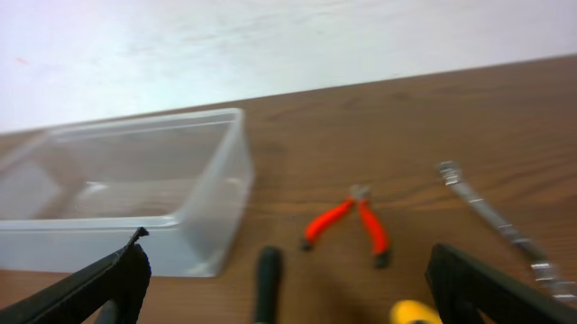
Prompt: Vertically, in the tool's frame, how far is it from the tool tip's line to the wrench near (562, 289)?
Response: down by 4.1 inches

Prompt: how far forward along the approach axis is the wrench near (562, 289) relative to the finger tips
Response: 3.4 inches

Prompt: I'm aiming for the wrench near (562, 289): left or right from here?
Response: right

